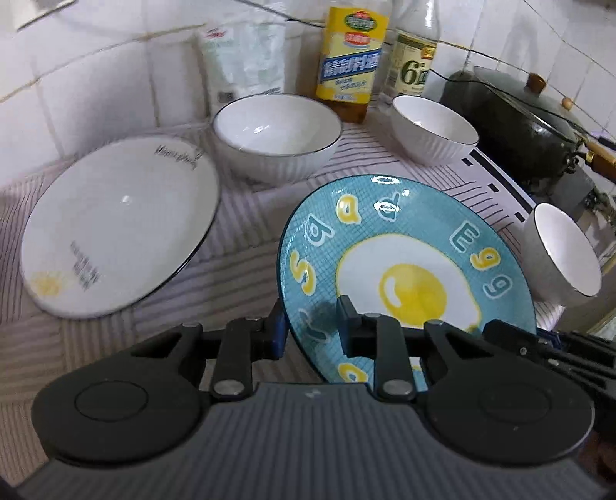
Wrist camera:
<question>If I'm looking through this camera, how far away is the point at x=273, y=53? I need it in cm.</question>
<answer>I'd say 28.7 centimetres.</answer>
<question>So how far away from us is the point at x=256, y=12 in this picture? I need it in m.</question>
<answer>That's 0.253 metres.</answer>
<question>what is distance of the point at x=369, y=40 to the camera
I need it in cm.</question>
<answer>28.3 centimetres from the camera.</answer>
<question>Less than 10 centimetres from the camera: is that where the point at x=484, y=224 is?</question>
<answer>No.</answer>
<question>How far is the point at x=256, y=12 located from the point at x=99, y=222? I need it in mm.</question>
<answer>Around 286 millimetres.</answer>
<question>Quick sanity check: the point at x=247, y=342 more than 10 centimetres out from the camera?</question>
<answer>No.</answer>
